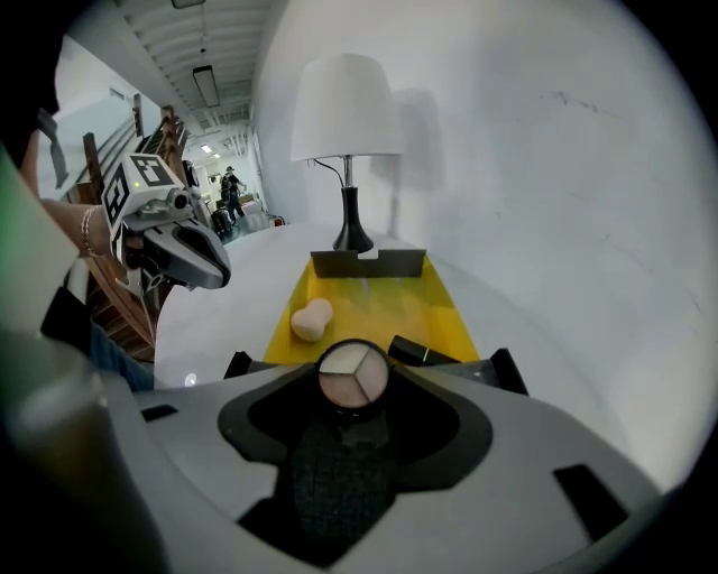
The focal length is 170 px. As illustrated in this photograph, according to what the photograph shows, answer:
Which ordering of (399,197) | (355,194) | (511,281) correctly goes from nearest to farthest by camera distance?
(511,281), (355,194), (399,197)

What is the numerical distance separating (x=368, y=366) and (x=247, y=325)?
21.2 centimetres

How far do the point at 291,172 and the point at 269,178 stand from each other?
120.9 centimetres

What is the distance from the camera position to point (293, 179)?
39.96 inches

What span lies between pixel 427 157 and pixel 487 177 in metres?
0.122

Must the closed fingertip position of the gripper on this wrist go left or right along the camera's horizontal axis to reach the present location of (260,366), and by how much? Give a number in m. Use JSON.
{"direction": "left", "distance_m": 0.064}

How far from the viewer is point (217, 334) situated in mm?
207

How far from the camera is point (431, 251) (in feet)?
1.161

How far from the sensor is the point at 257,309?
24.7cm

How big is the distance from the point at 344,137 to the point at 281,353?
0.283m

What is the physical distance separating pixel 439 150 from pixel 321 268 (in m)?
0.304

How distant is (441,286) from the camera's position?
8.15 inches

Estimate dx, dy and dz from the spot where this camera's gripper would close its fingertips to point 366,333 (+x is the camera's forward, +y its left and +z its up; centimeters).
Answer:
(9.8, -1.9, -1.3)

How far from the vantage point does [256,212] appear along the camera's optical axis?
3810 mm

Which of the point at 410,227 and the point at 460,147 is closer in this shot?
the point at 460,147

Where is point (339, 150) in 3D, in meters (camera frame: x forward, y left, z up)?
(0.198, 0.024, 0.178)

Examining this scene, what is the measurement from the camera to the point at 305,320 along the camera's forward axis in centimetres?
17.9

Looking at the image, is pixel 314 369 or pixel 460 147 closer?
pixel 314 369

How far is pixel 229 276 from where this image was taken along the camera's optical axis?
0.161 metres

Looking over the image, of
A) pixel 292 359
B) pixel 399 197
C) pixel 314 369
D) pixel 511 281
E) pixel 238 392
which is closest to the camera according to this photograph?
pixel 238 392

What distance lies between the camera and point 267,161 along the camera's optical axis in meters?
1.665

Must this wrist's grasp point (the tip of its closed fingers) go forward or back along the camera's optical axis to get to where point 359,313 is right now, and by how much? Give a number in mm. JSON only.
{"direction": "forward", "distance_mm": 126}

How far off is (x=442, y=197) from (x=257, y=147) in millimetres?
3190

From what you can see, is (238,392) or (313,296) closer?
(238,392)

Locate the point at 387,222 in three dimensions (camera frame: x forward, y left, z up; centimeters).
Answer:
(44.2, -8.4, 15.8)

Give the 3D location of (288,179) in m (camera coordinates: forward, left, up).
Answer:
(1.116, 0.510, 0.760)

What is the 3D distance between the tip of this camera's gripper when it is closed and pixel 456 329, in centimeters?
12.9
